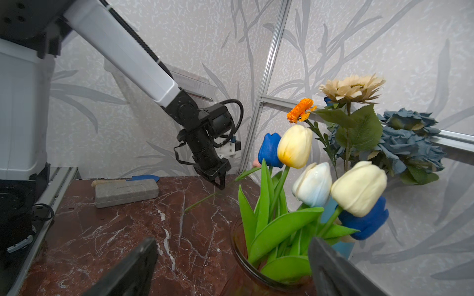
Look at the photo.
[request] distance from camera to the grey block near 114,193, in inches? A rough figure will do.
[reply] The camera is 19 in from the grey block near 114,193.
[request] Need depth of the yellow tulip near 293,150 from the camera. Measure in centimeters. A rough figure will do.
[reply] 18 cm from the camera.
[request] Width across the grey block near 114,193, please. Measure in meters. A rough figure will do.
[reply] About 0.06 m, judging by the image.
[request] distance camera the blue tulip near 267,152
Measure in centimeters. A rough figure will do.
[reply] It's 20 cm away.
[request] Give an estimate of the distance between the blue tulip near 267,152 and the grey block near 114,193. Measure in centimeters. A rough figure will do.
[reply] Straight line: 47 cm.
